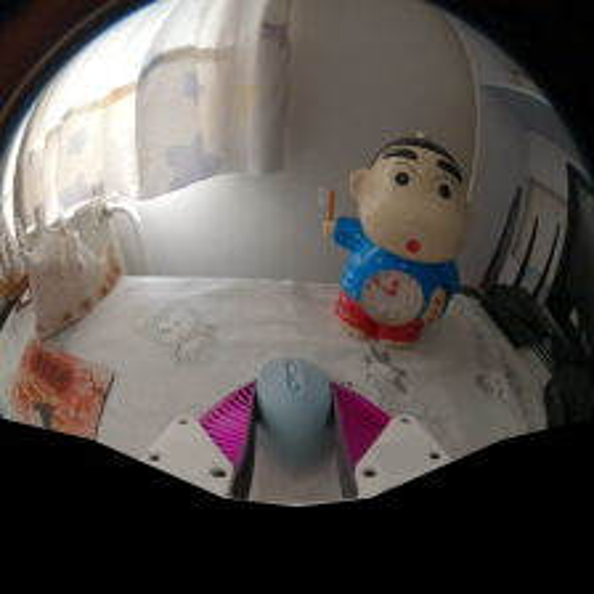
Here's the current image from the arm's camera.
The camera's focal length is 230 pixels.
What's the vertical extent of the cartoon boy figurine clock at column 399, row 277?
Approximately 0.204 m
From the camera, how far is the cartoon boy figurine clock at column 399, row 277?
Approximately 0.198 m
